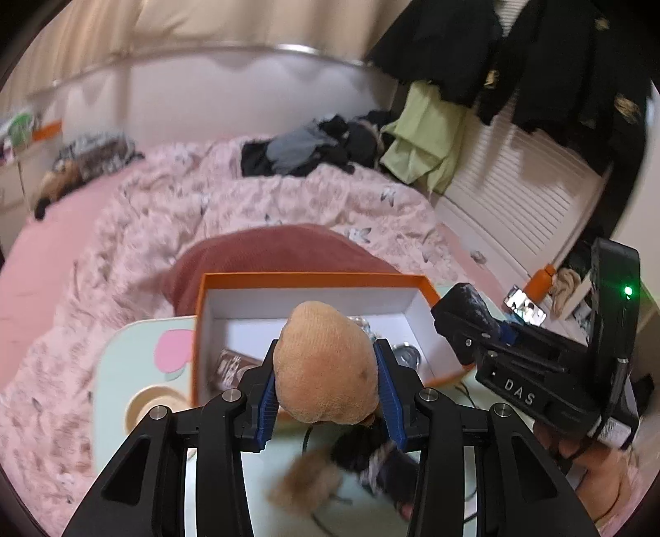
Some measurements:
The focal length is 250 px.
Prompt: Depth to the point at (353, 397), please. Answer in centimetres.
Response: 9.1 centimetres

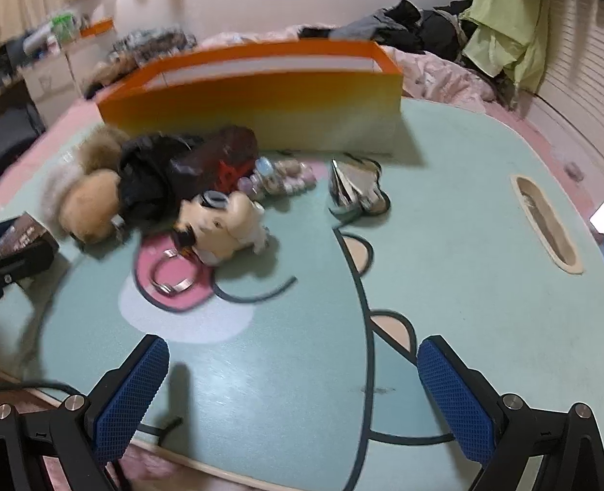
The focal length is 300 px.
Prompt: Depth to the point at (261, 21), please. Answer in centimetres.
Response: 113.7 centimetres

